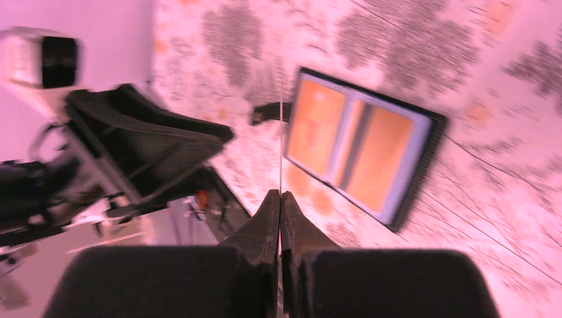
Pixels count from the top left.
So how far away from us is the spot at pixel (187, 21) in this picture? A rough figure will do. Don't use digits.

four hundred seventy-two millimetres

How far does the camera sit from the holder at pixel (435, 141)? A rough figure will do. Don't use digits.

two hundred six millimetres

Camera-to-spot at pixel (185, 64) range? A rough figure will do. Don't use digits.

five hundred six millimetres

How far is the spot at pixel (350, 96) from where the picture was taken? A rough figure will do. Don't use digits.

two hundred fifty-three millimetres

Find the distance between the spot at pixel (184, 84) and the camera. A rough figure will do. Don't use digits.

five hundred twenty-four millimetres

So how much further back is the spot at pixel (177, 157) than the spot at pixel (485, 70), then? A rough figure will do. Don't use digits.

fifty-two millimetres

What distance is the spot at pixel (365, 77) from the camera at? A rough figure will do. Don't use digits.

two hundred forty-seven millimetres

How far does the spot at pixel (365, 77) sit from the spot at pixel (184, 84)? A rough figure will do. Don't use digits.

three hundred seventy-six millimetres

